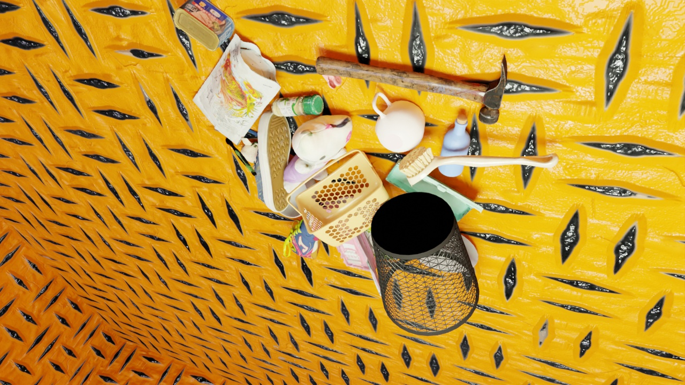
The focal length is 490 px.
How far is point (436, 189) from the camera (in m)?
0.984
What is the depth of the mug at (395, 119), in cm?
90.6
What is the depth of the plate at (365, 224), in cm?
120.3
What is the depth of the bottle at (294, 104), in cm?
100.3
